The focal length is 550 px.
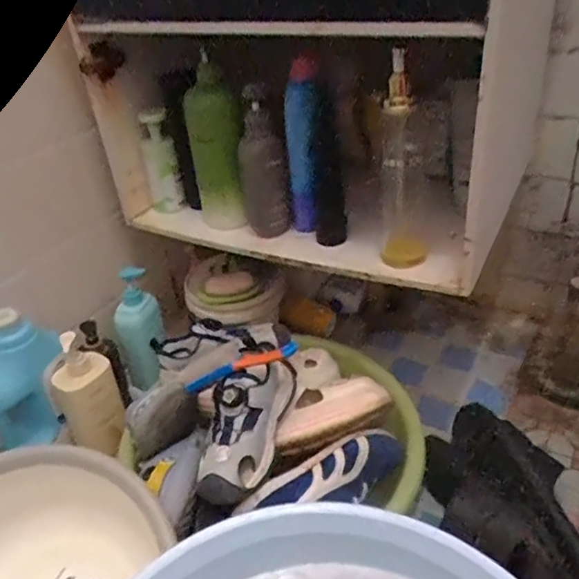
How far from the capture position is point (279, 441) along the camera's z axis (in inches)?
27.13

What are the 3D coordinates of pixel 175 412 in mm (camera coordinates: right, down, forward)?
(-143, 155, 691)

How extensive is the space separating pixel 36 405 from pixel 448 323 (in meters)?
0.80

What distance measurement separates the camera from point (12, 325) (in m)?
0.77

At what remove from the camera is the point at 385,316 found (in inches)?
47.49

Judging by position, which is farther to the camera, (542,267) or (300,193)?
(542,267)

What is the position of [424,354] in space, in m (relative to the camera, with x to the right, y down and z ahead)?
(0.301, 0.144, 1.228)

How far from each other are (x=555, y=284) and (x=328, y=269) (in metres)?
0.59

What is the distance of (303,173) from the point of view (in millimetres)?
784

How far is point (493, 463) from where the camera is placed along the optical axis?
77.6cm

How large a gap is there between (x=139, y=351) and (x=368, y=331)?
538mm

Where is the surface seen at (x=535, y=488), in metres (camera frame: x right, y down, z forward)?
(0.332, 0.268, 0.742)

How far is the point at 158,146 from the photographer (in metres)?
0.88

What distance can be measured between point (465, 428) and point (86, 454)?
52.5 centimetres

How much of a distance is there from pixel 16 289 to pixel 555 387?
3.084ft

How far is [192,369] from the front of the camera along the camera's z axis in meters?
0.68

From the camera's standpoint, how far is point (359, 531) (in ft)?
1.53

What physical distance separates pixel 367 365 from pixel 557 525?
13.27 inches

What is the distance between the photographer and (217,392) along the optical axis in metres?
0.66

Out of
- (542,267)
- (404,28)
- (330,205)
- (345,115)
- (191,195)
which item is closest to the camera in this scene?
(404,28)

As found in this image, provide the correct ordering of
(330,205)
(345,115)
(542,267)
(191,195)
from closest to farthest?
(345,115) < (330,205) < (191,195) < (542,267)

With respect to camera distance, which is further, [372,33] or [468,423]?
[468,423]
